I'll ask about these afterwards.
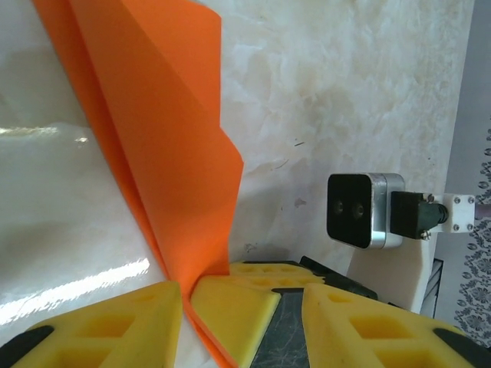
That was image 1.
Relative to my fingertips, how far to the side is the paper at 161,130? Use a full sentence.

Measured sideways from the fingers, the position of the paper at 161,130 is 3.3 centimetres left.

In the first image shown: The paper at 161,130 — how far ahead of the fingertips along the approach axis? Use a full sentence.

The remaining forward travel before the fingers are even with the paper at 161,130 is 4.8 centimetres.

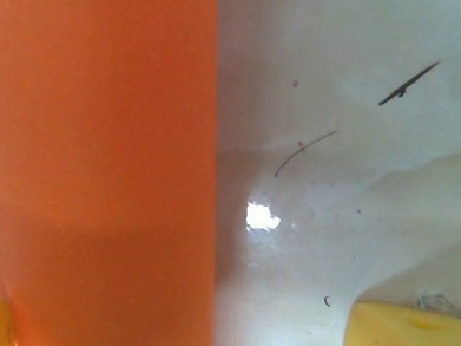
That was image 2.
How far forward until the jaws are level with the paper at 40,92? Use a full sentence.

The fingertips would come level with the paper at 40,92 after a forward move of 1.3 centimetres.

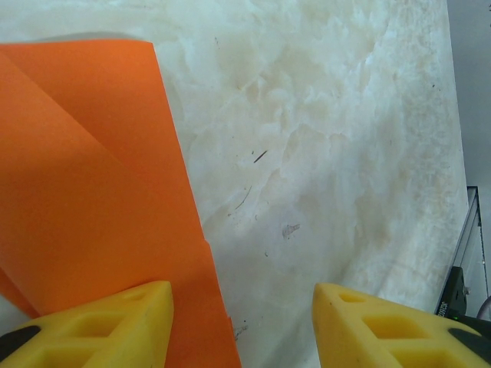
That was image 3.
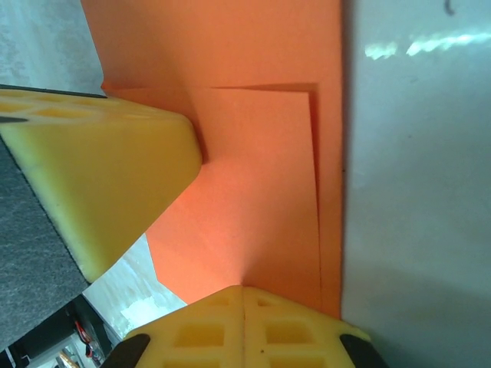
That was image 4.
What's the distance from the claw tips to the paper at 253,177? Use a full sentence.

The distance separating the paper at 253,177 from the fingertips is 4.3 centimetres.

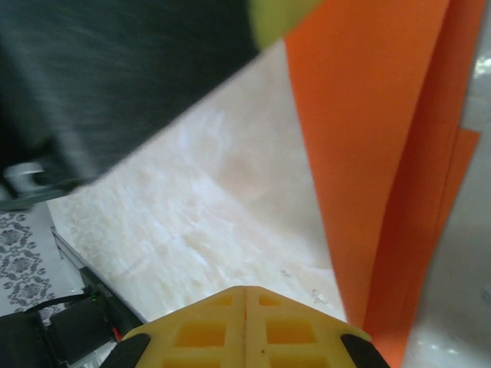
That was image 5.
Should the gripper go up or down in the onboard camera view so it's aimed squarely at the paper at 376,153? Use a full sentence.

For the jaws to point directly at the paper at 376,153, the camera frame direction is up.

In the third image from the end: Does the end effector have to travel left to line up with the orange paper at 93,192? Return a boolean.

True

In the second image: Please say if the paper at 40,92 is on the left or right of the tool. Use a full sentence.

To bring the tool in line with the paper at 40,92, nudge it left.

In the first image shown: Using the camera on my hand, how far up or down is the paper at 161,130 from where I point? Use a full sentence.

The up/down move of the end effector in its own frame that lines it up with the paper at 161,130 is 3.9 centimetres up.

